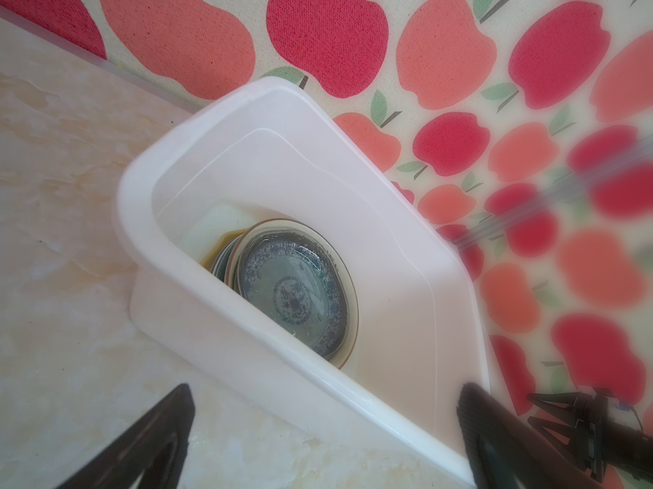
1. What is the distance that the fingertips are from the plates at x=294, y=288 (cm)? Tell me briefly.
It measures 23.5 cm.
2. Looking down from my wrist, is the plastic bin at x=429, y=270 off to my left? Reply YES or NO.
NO
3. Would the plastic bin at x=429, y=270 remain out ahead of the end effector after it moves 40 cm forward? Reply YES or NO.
NO
